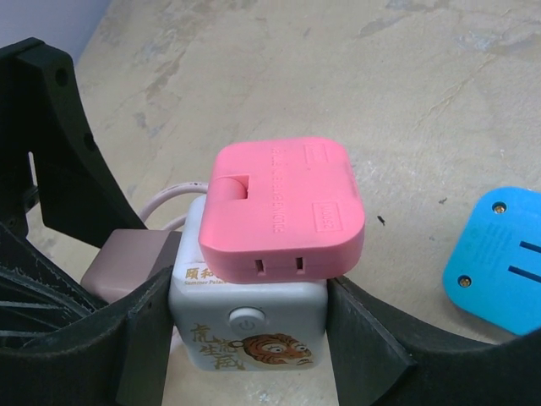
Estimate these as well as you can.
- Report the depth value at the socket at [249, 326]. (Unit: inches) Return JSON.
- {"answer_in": 4.9}
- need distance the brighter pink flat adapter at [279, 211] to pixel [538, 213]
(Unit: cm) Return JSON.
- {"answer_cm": 13.0}
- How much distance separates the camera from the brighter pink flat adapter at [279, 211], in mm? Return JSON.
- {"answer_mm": 121}
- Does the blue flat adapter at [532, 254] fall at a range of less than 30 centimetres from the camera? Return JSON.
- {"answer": true}
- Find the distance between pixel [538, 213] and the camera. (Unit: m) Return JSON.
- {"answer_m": 0.171}
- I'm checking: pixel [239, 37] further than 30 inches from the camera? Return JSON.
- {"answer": false}
